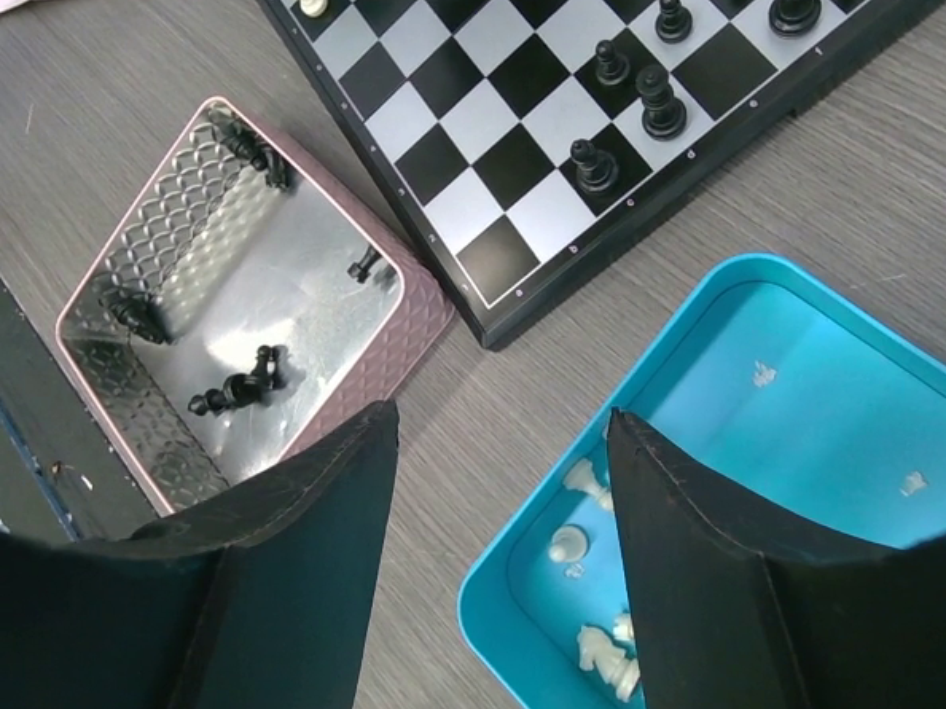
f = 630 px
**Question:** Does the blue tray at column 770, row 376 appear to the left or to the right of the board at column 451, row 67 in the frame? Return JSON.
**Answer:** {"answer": "right"}

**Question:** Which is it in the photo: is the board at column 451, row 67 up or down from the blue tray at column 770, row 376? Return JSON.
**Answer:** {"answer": "up"}

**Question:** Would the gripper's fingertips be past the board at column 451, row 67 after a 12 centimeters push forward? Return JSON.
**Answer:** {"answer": false}

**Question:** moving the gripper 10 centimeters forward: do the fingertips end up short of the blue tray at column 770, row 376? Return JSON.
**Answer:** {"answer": false}

